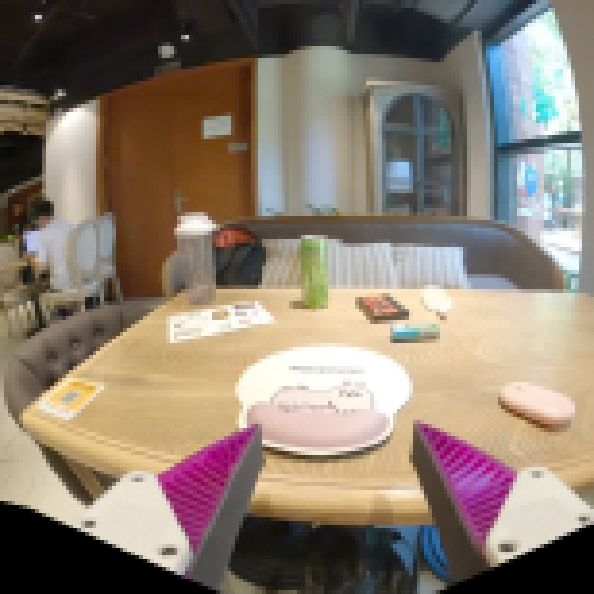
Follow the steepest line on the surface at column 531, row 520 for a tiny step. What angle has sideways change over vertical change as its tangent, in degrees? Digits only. 72
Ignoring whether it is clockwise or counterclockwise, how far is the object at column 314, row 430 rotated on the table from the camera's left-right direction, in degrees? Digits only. 4
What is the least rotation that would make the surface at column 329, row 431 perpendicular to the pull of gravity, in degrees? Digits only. 8
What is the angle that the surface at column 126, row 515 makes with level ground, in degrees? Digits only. 17
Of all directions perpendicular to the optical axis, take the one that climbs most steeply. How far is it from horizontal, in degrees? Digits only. 71
